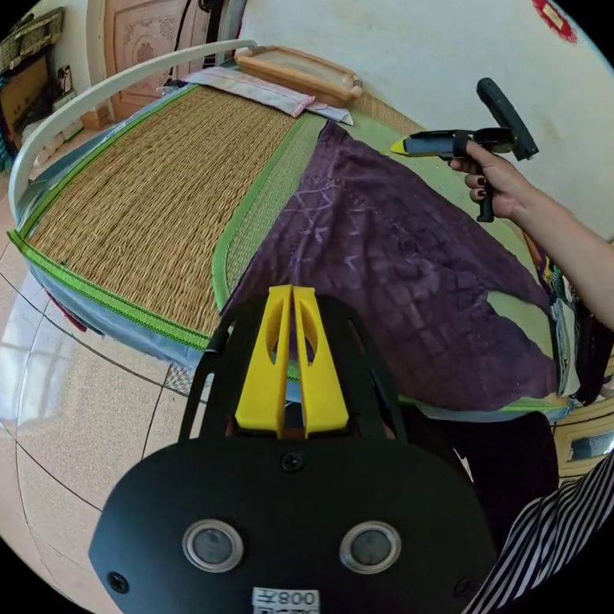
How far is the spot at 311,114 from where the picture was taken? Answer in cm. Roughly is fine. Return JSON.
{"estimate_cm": 50}

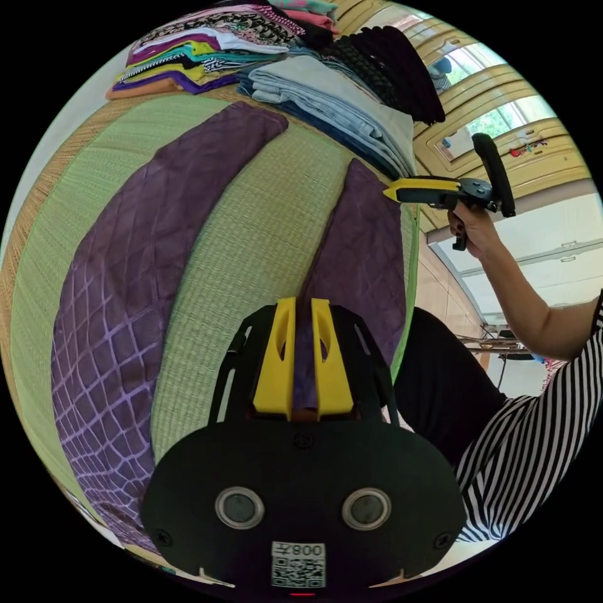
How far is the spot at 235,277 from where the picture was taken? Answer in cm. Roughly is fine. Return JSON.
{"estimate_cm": 21}

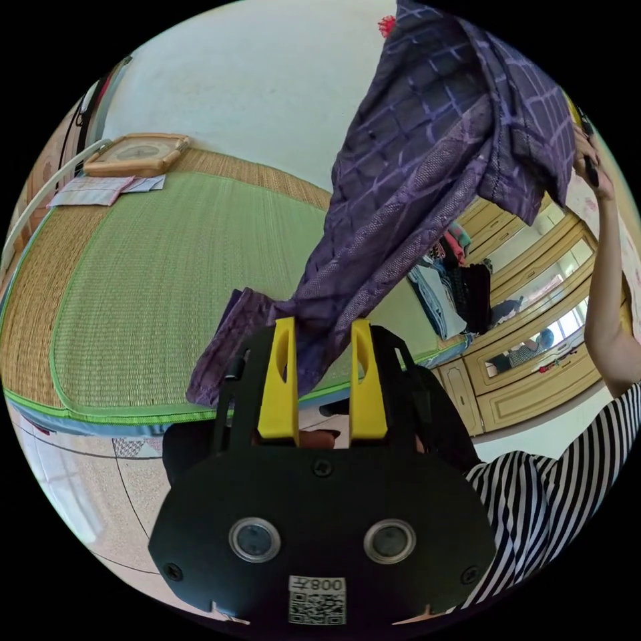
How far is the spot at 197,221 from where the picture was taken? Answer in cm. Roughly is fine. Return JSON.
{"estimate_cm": 46}

